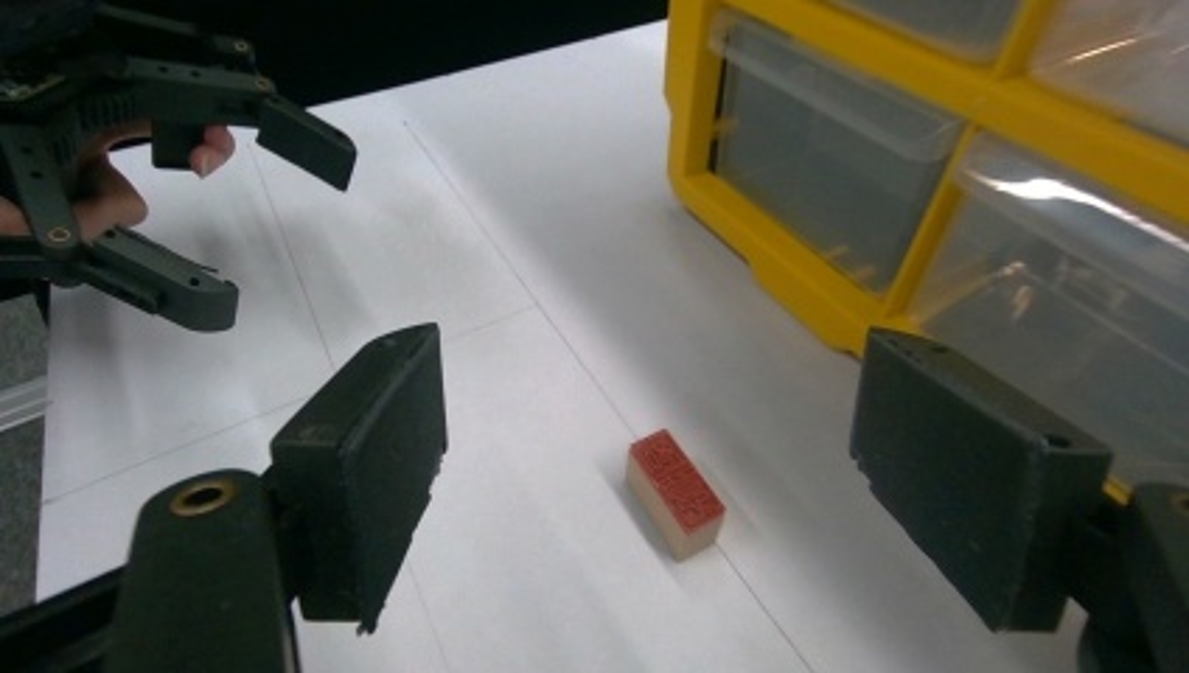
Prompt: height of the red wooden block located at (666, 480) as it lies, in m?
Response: 0.024 m

